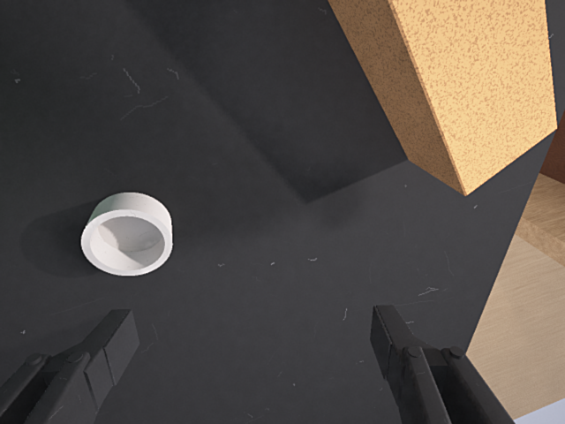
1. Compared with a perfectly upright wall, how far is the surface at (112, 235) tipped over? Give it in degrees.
90 deg.
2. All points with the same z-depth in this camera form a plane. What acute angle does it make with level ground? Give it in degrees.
36 deg.
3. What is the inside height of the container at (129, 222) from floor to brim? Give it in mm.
15 millimetres.
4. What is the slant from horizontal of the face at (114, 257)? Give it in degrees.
88 deg.
